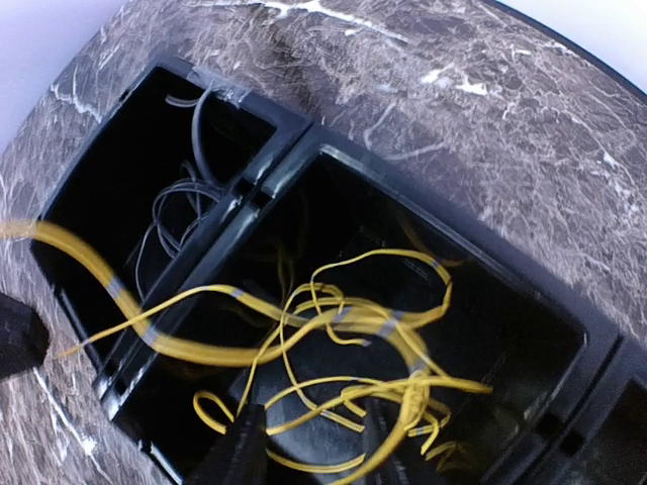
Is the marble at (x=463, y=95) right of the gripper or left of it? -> right
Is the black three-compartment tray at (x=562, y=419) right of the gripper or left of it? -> right
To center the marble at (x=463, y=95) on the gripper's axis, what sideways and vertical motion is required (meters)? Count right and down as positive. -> [0.091, -0.089]
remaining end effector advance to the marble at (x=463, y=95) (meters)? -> 0.147
